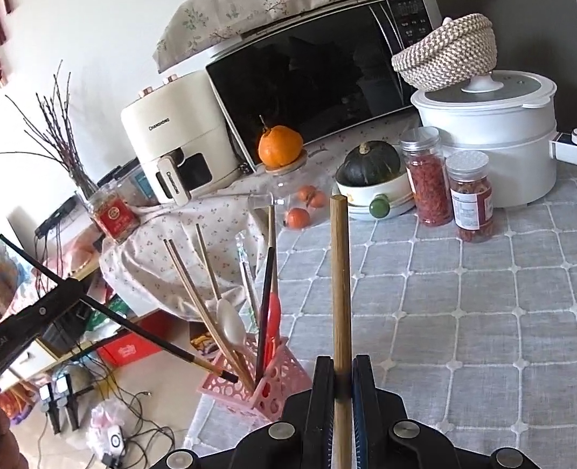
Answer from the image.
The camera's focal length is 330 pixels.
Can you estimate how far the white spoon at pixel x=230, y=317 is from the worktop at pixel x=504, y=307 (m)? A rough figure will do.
0.30m
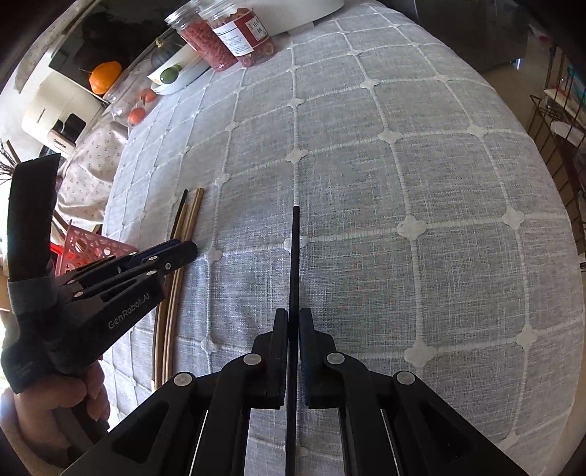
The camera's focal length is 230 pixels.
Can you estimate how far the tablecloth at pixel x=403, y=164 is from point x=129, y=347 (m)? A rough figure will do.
0.33m
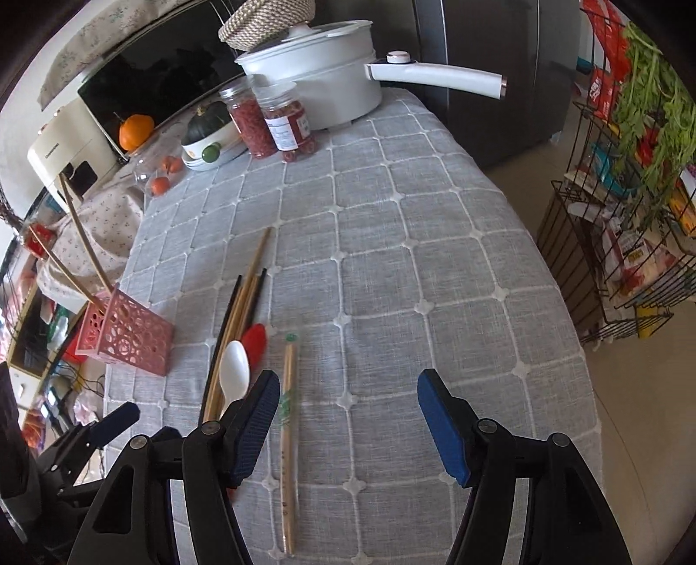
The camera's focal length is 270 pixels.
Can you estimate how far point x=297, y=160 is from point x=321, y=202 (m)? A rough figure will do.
0.11m
